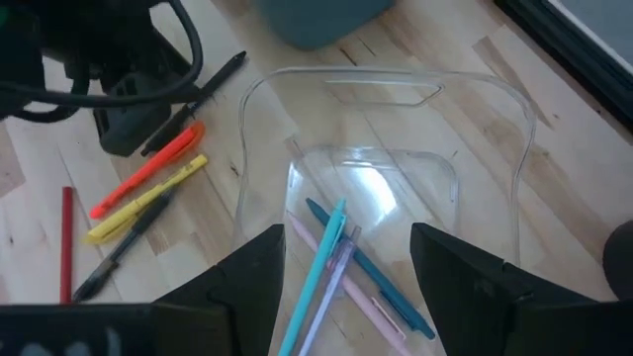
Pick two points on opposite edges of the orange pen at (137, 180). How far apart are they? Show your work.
Real size ≈ 13.5 cm
Opposite edges: (93, 217), (204, 126)
Size in the image = √((204 - 93)² + (217 - 126)²) = 144 px
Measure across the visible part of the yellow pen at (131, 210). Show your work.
Real size ≈ 13.4 cm
Opposite edges: (89, 242), (206, 157)
Size in the image = √((206 - 89)² + (242 - 157)²) = 145 px
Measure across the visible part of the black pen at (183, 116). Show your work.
Real size ≈ 14.2 cm
Opposite edges: (144, 155), (245, 55)
Size in the image = √((245 - 144)² + (155 - 55)²) = 142 px
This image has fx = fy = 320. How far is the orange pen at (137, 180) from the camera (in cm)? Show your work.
Distance = focal length × real size / size in the image = 320 × 13.5 / 144 = 30.0 cm
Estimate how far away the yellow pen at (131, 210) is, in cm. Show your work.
Distance = focal length × real size / size in the image = 320 × 13.4 / 145 = 29.6 cm
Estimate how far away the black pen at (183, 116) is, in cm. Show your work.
Distance = focal length × real size / size in the image = 320 × 14.2 / 142 = 32.0 cm
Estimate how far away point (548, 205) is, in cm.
26.2
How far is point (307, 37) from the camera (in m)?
0.304
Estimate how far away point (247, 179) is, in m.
0.298
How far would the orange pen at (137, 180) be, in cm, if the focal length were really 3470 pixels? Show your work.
Distance = focal length × real size / size in the image = 3470 × 13.5 / 144 = 325.3 cm
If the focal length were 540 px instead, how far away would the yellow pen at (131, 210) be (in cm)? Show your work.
Distance = focal length × real size / size in the image = 540 × 13.4 / 145 = 49.9 cm
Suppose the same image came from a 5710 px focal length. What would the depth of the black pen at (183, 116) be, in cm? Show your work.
Distance = focal length × real size / size in the image = 5710 × 14.2 / 142 = 571.0 cm
